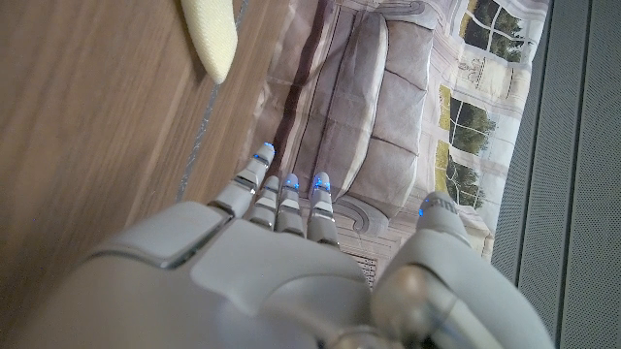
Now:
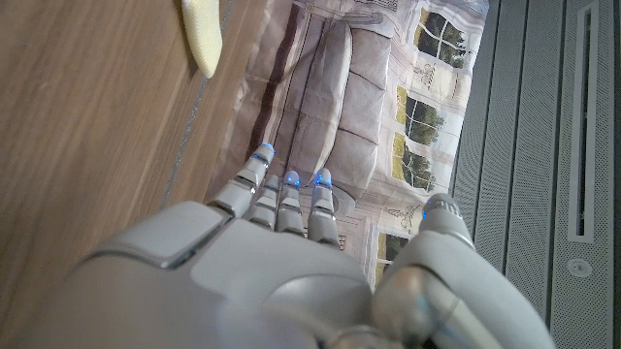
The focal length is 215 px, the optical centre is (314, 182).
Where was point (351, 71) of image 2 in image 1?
[387, 69]
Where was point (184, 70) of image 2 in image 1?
[188, 74]
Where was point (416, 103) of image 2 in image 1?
[462, 104]
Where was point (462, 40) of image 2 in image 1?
[519, 28]
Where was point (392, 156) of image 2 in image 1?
[435, 168]
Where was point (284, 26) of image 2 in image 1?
[311, 21]
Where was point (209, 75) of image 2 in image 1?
[219, 79]
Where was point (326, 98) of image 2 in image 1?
[357, 102]
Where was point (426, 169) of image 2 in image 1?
[473, 182]
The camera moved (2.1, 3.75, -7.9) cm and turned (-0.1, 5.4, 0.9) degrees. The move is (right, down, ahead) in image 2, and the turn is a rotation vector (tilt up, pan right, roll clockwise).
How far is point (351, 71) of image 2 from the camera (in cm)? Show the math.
Same point in image 1: (387, 69)
Lens distortion: small, but non-square pixels can throw off triangulation
Depth by eye ≈ 68.7 cm
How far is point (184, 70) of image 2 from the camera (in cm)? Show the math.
Same point in image 1: (188, 74)
Lens distortion: small, but non-square pixels can throw off triangulation
Depth by eye ≈ 29.1 cm
